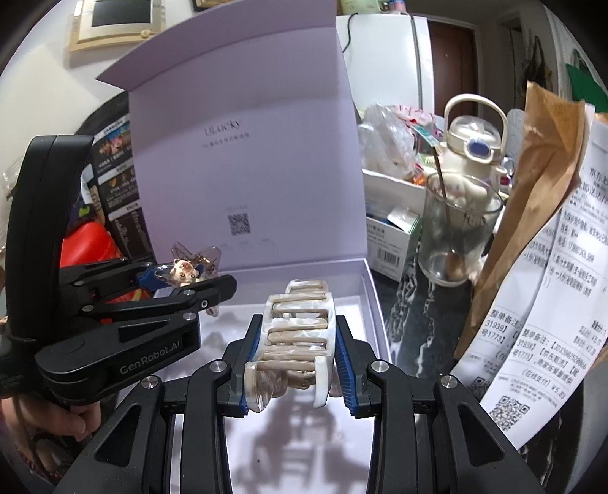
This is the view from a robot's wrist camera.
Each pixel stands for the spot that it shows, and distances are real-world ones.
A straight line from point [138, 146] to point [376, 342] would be 29.4 centimetres long.
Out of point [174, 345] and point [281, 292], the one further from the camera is point [281, 292].
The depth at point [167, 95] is 16.0 centimetres.
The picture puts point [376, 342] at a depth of 17.3 centimetres.
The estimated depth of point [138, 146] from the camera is 18.1 centimetres.
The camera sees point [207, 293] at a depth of 14.1 centimetres.
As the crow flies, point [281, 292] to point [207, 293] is 11.0 centimetres.
